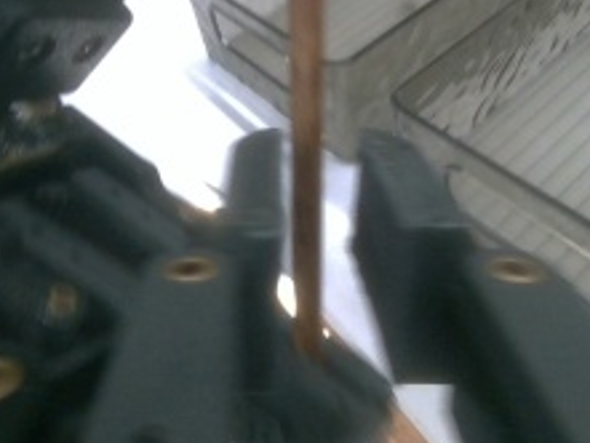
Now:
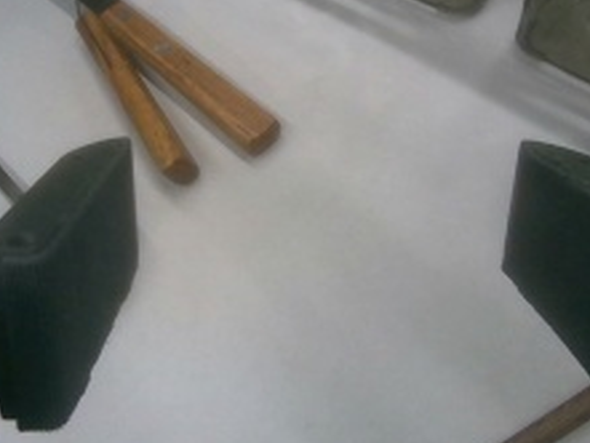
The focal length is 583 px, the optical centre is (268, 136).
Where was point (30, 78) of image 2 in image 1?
hidden
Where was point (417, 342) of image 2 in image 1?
out of view
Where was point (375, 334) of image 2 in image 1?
out of view
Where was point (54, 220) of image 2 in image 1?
on the gripper
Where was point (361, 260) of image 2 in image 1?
out of view
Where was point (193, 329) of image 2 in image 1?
out of view
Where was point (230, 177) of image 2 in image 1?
out of view
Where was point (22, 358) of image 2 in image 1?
on the gripper
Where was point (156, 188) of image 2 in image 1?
out of view
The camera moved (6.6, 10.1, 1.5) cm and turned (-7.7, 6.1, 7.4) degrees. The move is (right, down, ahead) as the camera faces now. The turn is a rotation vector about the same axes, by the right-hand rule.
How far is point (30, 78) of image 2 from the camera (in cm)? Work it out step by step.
Match in image 1: hidden, so can't triangulate
Estimated depth ≈ 25.6 cm
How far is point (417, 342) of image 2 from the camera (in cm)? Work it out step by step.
Match in image 1: out of view, so can't triangulate
Estimated depth ≈ 16.9 cm
